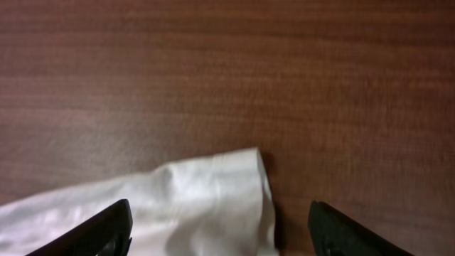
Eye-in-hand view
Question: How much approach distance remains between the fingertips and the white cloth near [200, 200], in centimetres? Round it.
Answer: 3 cm

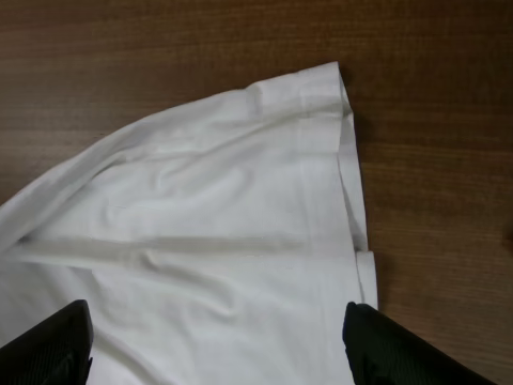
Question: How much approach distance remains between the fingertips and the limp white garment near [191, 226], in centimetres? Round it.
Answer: 15 cm

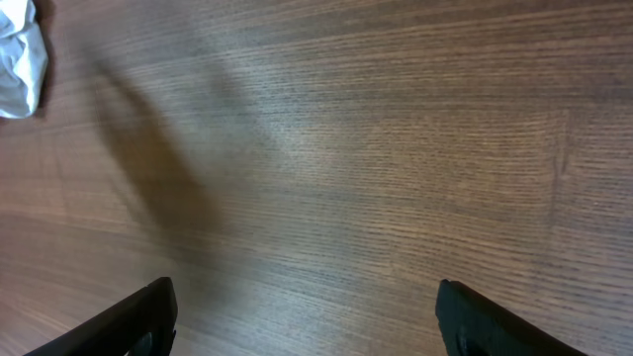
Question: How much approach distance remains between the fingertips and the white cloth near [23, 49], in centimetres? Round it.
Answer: 29 cm

